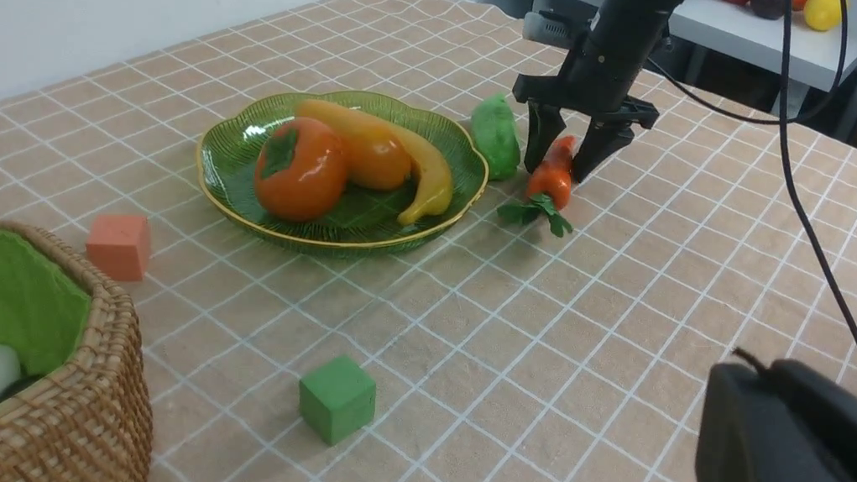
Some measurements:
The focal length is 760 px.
Q: If the picture were mirrored horizontally, on which side of the carrot would the persimmon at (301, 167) show up, right or left?
A: right
Q: From which side of the photo should a sideways-moving cover start so that the carrot stays visible longer than the persimmon, right or left?
A: left
